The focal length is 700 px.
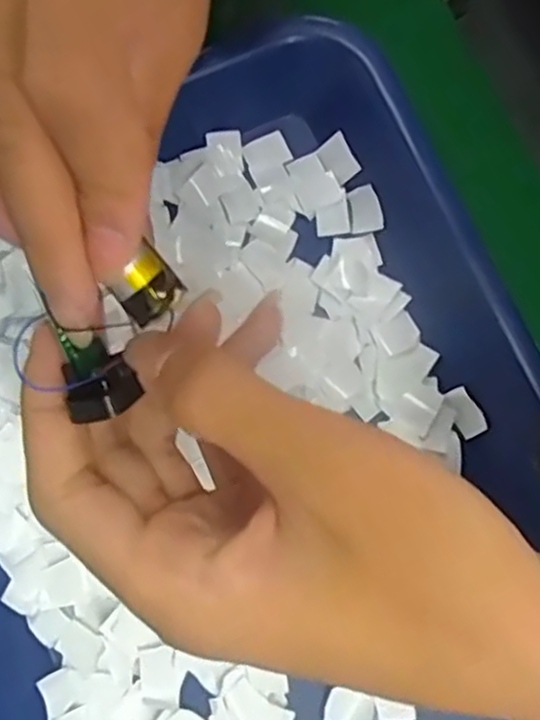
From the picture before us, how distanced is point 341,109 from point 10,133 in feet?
0.682

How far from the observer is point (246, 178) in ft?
1.029

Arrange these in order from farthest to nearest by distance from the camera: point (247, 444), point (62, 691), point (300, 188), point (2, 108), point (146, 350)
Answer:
point (300, 188) → point (62, 691) → point (146, 350) → point (247, 444) → point (2, 108)

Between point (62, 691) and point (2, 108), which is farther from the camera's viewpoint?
point (62, 691)

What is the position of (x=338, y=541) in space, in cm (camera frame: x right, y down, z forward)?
(1.3, 3.6, 14.9)

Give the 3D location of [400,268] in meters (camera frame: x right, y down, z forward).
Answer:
(0.054, -0.040, 0.311)

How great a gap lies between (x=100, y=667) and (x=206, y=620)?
0.500ft

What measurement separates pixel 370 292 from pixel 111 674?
0.190 metres

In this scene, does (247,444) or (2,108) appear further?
(247,444)

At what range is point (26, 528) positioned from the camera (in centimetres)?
27.2

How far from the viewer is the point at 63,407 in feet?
0.561

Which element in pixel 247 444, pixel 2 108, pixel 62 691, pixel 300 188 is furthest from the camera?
pixel 300 188

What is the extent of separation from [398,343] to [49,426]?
178 millimetres

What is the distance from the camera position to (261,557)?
0.513 feet

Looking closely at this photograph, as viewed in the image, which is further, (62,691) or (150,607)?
(62,691)

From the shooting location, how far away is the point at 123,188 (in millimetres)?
136

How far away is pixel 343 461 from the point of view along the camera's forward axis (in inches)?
6.05

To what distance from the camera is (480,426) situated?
0.997 feet

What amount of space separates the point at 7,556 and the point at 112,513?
0.440 feet

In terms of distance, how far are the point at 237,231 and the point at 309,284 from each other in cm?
3.9

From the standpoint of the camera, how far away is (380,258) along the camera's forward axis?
0.315 metres

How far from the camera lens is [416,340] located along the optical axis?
0.312 metres

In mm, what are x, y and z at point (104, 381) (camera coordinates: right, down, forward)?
(-42, 5, 174)
